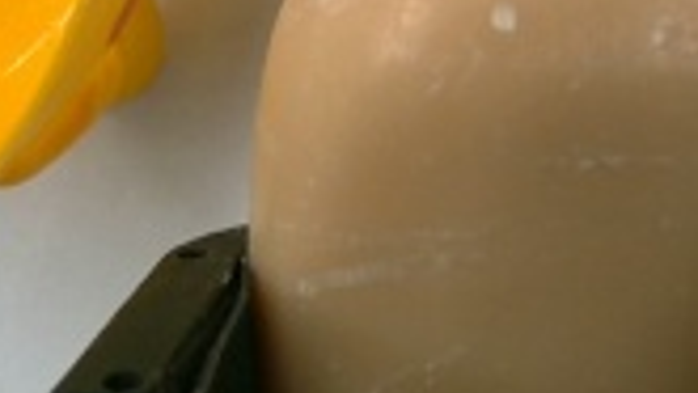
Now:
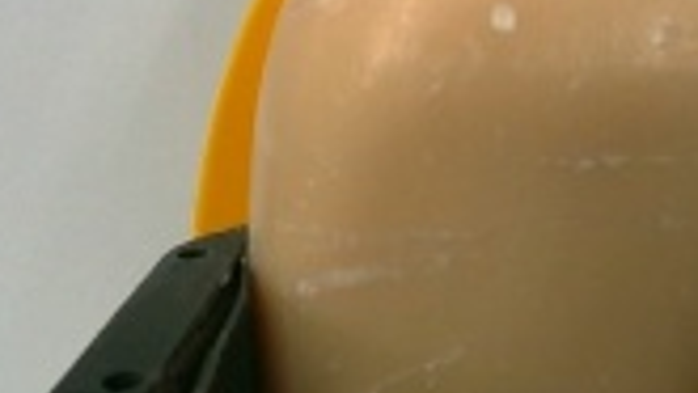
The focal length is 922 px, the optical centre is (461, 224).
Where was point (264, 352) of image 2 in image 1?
on the gripper
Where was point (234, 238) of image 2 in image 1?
on the gripper
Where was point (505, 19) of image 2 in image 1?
moved
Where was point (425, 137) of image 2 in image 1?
moved
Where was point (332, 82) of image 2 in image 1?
moved
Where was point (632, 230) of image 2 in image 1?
moved
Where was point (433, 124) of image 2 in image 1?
moved
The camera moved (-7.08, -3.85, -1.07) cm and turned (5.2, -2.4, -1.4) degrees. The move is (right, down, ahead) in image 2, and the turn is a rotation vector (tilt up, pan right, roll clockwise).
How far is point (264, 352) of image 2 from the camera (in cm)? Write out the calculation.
Same point in image 1: it moves with the camera, so can't triangulate
Estimated depth ≈ 9.1 cm
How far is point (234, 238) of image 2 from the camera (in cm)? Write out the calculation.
Same point in image 1: it moves with the camera, so can't triangulate
Estimated depth ≈ 9.8 cm
